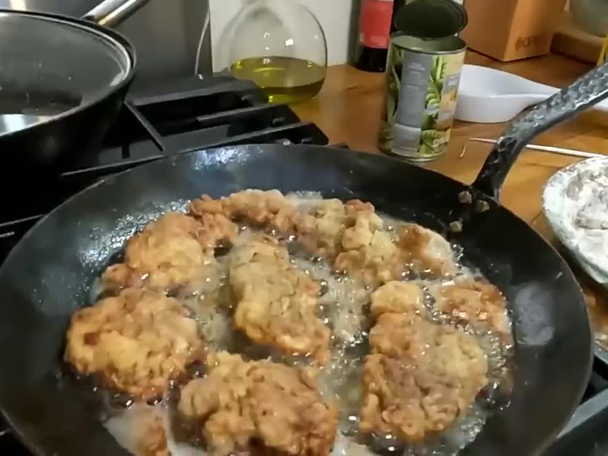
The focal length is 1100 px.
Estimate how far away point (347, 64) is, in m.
1.098
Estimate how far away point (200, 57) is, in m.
1.004
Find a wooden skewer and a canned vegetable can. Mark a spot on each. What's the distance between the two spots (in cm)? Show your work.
Wooden skewer: at (546, 149), depth: about 95.9 cm
Canned vegetable can: at (420, 95), depth: about 86.8 cm
Difference across the image: about 12.4 cm
Depth difference = 95.9 - 86.8 = 9.1 cm
Total distance = sqrt(difference across the image^2 + depth difference^2) = sqrt(12.4^2 + 9.1^2) = 15.4 cm
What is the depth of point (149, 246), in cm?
71.6
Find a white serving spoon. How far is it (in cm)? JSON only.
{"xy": [514, 97], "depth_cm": 98.0}
